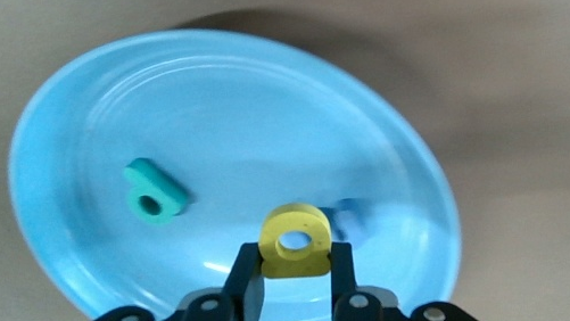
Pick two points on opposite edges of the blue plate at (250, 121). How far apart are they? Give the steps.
Actual span ≈ 18.0 cm
Edges: (10, 178), (438, 168)
Span in the image = √((438 - 10)² + (178 - 168)²) = 428 px
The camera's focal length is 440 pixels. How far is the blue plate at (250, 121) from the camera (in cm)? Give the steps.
Depth = focal length × actual span / span in the image = 440 × 18.0 / 428 = 18.5 cm
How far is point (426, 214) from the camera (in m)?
0.19
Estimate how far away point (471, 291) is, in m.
0.22
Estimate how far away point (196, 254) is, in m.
0.23
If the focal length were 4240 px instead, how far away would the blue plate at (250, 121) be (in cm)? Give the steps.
Depth = focal length × actual span / span in the image = 4240 × 18.0 / 428 = 178.3 cm
